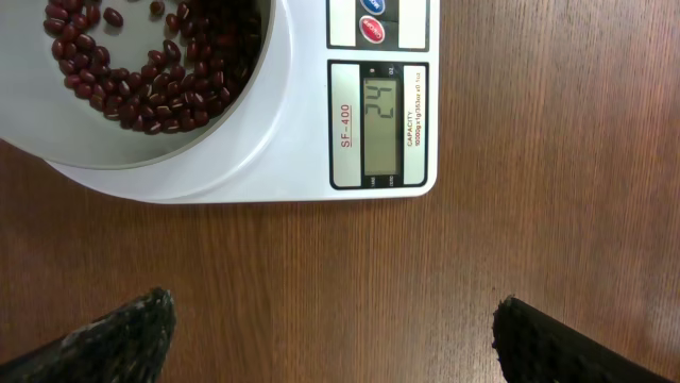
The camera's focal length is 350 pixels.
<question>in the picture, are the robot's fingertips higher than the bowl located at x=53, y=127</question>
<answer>no</answer>
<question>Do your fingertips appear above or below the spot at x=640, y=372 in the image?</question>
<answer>above</answer>
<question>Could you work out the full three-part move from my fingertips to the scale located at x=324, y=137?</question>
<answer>left: 8 mm, up: 17 mm, forward: 108 mm</answer>
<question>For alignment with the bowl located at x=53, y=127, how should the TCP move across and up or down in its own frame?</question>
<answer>left: 114 mm, up: 36 mm</answer>
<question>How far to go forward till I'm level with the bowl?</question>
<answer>63 mm</answer>
